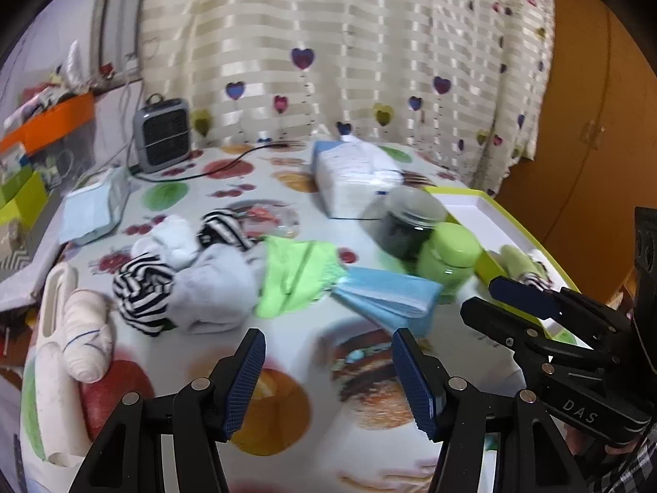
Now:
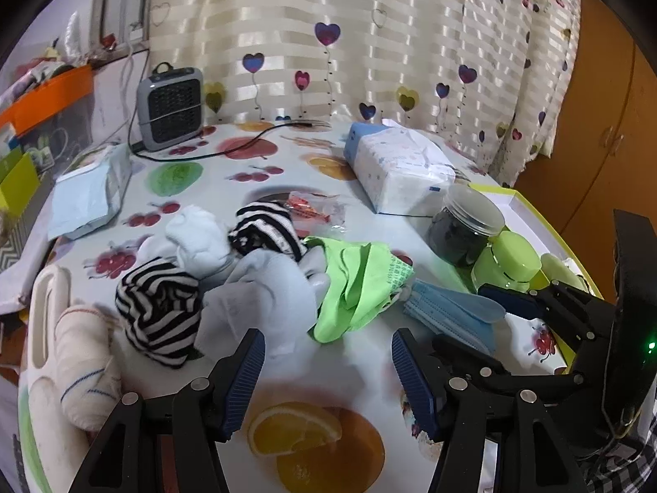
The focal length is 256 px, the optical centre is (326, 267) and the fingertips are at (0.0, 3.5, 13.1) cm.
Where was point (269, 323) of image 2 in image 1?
[220, 298]
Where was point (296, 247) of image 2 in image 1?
[241, 240]
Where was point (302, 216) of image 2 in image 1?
[258, 220]
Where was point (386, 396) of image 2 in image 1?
[319, 366]
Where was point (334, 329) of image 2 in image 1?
[275, 309]
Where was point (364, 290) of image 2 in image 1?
[302, 278]
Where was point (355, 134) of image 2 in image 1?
[316, 151]
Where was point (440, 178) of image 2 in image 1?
[385, 183]
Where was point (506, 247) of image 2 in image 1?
[443, 236]
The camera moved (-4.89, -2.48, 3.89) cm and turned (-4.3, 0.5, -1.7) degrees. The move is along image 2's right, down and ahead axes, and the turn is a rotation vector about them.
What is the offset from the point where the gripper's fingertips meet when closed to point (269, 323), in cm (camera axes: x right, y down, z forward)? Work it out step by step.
In image 1: (220, 298)
Lens distortion: too large to triangulate
Depth ≈ 13.1 cm
Right of the camera ≈ -3.0 cm
Down from the camera ≈ 3.0 cm
Offset = (right, down, depth) - fingertips = (-3.0, 3.0, 13.1) - (0.0, 3.5, 13.1) = (-3.0, -0.5, 0.0) cm
Between the fingers? maybe
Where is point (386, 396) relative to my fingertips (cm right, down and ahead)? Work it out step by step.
In image 1: (319, 366)
Lens distortion: too large to triangulate
Depth ≈ 14.7 cm
Right of the camera ≈ 3.9 cm
Down from the camera ≈ 8.4 cm
Offset = (right, down, depth) - fingertips = (3.9, 8.4, 14.7) - (0.0, 3.5, 13.1) = (3.9, 4.9, 1.6) cm
Between the fingers? no
